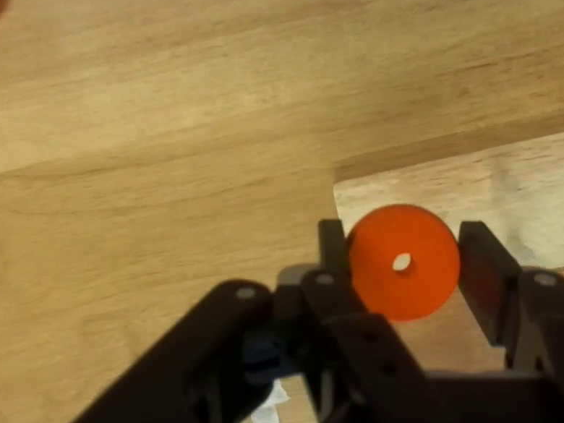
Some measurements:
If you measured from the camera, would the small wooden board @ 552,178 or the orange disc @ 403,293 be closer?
orange disc
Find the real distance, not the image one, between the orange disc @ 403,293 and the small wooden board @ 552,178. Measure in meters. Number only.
0.094
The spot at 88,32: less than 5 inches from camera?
nope
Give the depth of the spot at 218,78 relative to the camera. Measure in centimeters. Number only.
23.7
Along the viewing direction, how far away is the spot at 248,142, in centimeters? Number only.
23.8
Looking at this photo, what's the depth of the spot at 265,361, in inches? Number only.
4.7
